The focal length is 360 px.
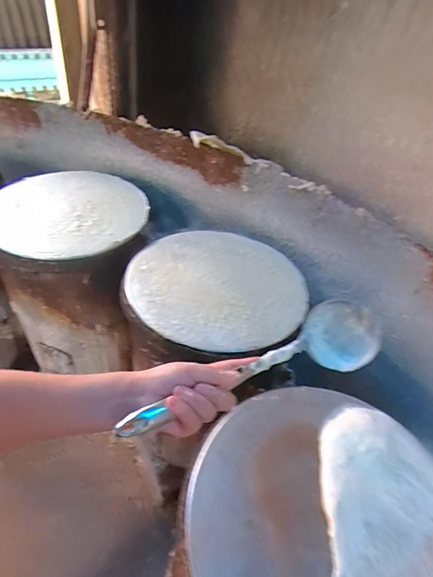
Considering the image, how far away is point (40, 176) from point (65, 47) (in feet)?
4.910

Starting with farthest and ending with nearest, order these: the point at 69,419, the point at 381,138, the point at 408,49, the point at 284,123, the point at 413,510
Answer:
the point at 284,123 > the point at 381,138 > the point at 408,49 > the point at 413,510 > the point at 69,419

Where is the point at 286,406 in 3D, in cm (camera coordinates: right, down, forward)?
(11.2, 18.8, 57.5)

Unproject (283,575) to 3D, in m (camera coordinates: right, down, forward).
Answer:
(0.078, 0.333, 0.417)

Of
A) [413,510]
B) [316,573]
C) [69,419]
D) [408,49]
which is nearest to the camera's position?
[69,419]

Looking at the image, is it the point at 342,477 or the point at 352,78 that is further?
the point at 352,78

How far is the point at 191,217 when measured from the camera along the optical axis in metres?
1.114

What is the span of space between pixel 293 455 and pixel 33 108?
47.13 inches

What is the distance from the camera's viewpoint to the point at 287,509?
459 mm

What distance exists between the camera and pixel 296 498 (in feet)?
1.534

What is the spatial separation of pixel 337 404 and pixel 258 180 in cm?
57.5

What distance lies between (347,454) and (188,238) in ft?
1.856

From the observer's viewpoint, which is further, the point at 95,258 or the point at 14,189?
the point at 14,189

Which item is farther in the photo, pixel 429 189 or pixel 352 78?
pixel 352 78

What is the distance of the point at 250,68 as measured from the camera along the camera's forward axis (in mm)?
1247

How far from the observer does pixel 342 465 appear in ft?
1.629

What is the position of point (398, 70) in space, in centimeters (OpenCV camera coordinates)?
(38.8, -46.6, 77.0)

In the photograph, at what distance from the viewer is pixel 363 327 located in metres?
0.474

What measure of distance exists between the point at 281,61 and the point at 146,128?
18.62 inches

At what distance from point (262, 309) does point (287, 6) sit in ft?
2.908

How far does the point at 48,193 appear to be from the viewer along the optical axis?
35.51 inches

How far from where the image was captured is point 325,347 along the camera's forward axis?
0.487m

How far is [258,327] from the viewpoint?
668 mm
